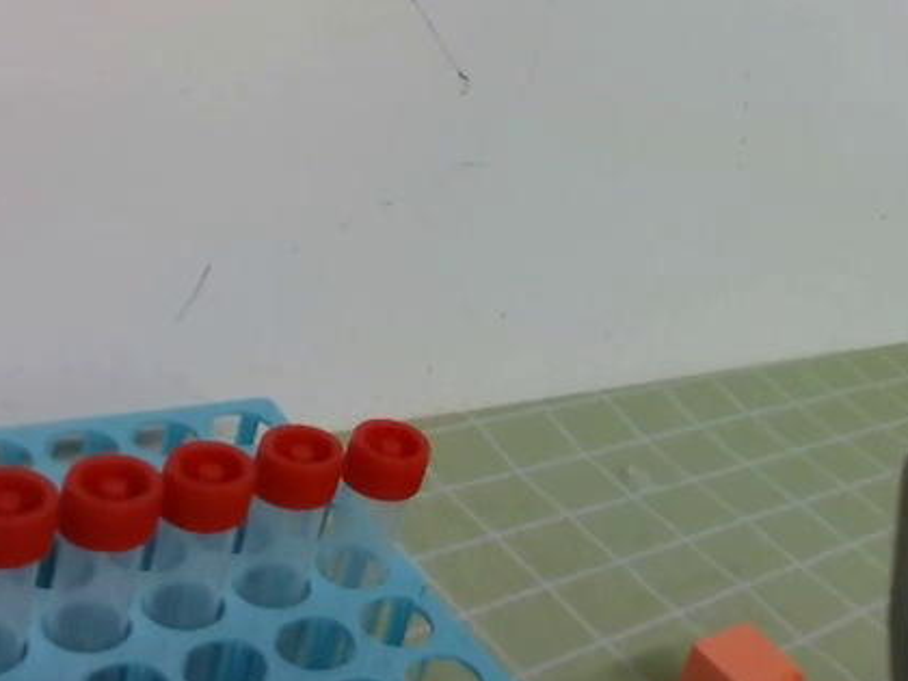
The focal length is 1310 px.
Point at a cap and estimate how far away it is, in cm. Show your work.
Position in the image: (5, 506)
Edges: (6, 468), (6, 567)
Size in the image = 567 - 468 = 99 px
True size ≈ 3.0 cm
Distance = focal length * true size / size in the image = 1310 * 3.0 / 99 = 39.7 cm
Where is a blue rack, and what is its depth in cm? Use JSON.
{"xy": [379, 653], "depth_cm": 45.4}
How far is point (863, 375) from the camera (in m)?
0.93
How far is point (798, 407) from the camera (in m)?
0.85
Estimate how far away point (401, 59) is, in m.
0.59
